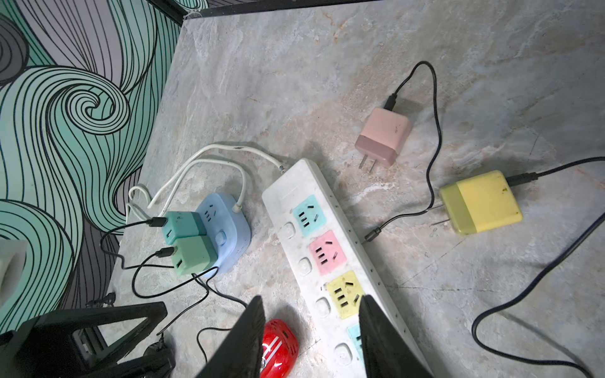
Query: How far off is the spot at (148,181) from the white power strip located at (295,196)?
Result: ~16.1 in
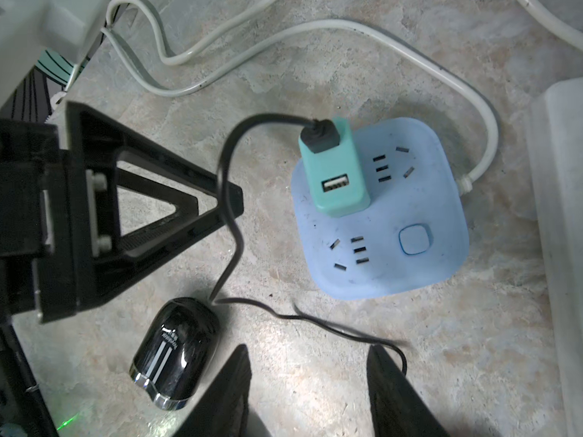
Query: How far off is the blue socket block located at (388,273) from the teal charger located at (335,177)?
Result: ~2.6 in
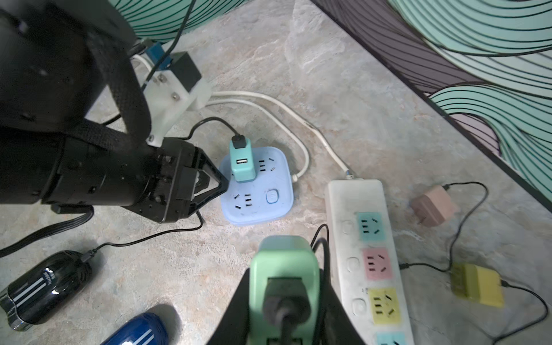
Query: How far off is the blue socket block located at (269,213) from the bench located at (328,75)?
Result: ~11.0 in
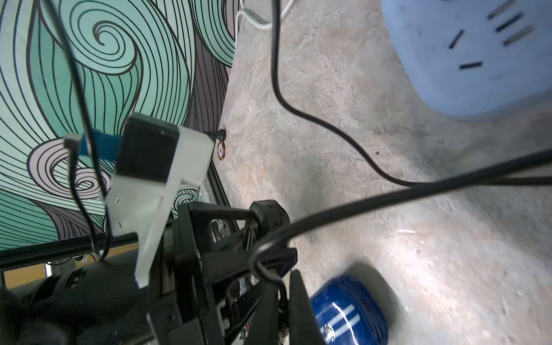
Query: How far off is the pale blue power strip located at (466,59) from the spot at (320,269)?
Result: ~7.3 in
